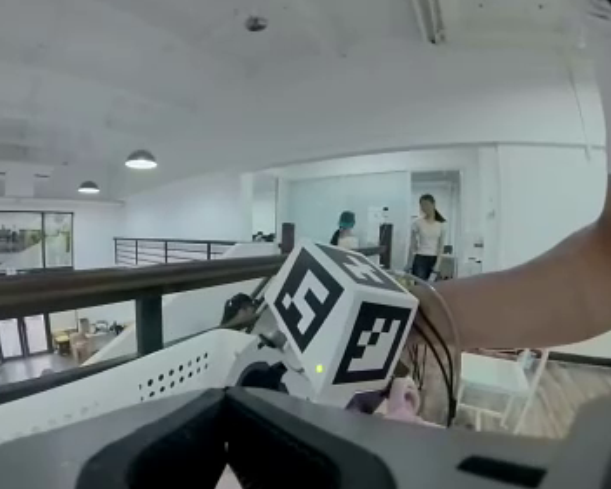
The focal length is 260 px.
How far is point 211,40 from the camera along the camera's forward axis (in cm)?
271.0

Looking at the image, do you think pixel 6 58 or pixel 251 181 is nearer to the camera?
pixel 6 58

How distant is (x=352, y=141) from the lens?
3314mm

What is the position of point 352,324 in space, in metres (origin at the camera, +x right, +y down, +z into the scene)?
(0.026, 0.041, 0.140)

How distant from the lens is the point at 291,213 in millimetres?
5439

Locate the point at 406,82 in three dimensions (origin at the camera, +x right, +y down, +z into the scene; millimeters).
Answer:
(1284, -1867, 2953)

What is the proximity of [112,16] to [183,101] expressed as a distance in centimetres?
201.1

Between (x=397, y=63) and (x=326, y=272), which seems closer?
(x=326, y=272)

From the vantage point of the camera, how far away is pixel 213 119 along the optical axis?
13.377 feet

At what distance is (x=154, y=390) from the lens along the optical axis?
0.761 ft

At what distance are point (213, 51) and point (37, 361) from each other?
8309 millimetres

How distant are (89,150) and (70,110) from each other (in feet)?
5.05

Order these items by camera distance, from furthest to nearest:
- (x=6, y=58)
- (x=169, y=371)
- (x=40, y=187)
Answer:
(x=40, y=187) → (x=6, y=58) → (x=169, y=371)

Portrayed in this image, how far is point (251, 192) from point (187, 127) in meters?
1.76

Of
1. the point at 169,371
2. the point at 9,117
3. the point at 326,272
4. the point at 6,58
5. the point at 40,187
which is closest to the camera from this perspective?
the point at 326,272

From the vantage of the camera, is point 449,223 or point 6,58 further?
point 449,223

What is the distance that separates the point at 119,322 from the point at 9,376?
3334 mm

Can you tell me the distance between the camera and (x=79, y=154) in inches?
166.96

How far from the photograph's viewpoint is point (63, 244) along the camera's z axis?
14.569ft

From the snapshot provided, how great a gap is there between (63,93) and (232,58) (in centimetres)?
270.4

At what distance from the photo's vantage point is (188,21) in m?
2.31

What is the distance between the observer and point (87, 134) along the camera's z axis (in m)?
3.84

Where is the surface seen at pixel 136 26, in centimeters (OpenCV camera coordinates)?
(-172.1, -261.6, 211.4)
